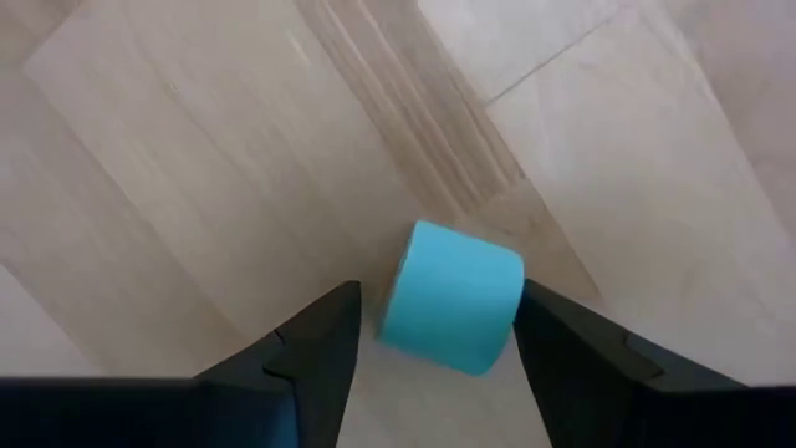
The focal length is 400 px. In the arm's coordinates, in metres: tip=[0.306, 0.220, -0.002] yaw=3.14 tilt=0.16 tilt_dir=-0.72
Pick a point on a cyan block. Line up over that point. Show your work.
Cyan block: pixel (450, 299)
Where the gripper would land: (438, 295)
Gap right in the image ≈ 0.003 m
Gap up in the image ≈ 0.006 m
Image right, in the arm's axes = (cos(yaw), sin(yaw)) = (cos(3.14), sin(3.14)) = (-1.000, 0.002)
Image up, in the arm's axes = (-sin(yaw), cos(yaw)) = (-0.002, -1.000)
Move = gap right × image right + gap up × image up = 0.003 × (-1.000, 0.002) + 0.006 × (-0.002, -1.000) = (-0.003, -0.006) m
Target = tip + move = (0.306, 0.220) + (-0.003, -0.006) = (0.303, 0.214) m
Distance to move = √((-0.003)² + (-0.006)²) = 0.007 m
Lined up already (within 0.02 m)? 0.007 < 0.02, so yes
